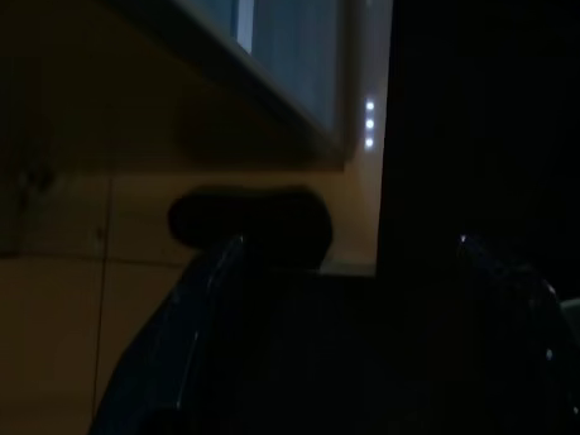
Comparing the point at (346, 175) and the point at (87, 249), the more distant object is the point at (87, 249).
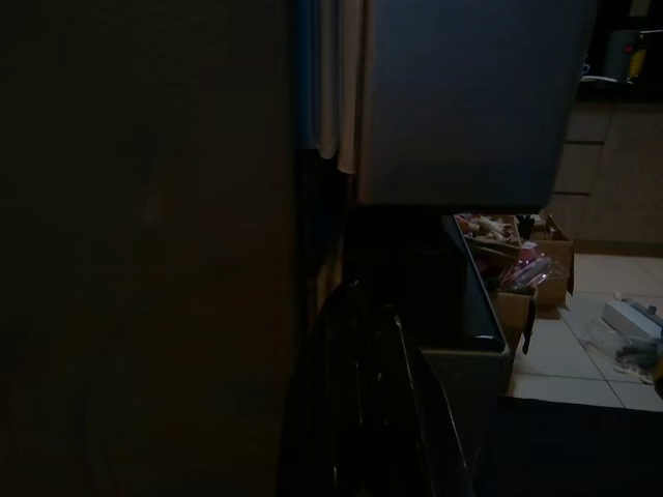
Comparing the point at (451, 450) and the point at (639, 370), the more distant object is the point at (639, 370).
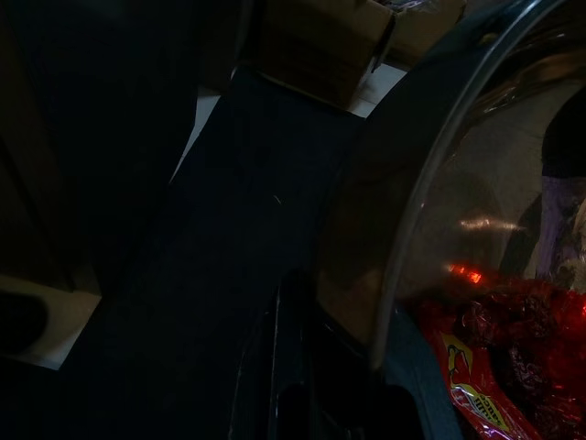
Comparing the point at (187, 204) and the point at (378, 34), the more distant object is the point at (378, 34).
